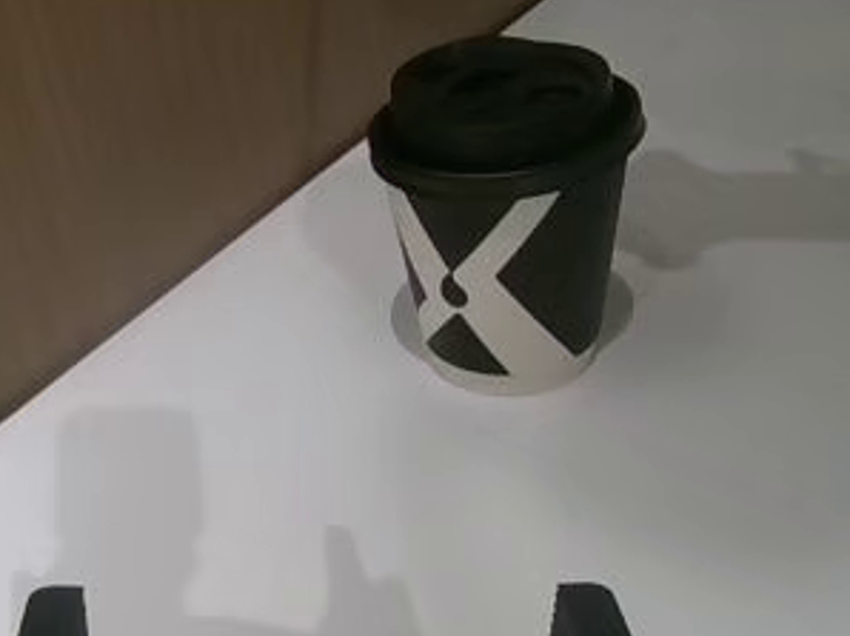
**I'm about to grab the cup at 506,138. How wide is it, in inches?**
3.1 in

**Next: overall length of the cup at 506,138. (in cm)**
12.3 cm

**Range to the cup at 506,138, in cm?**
34.7 cm

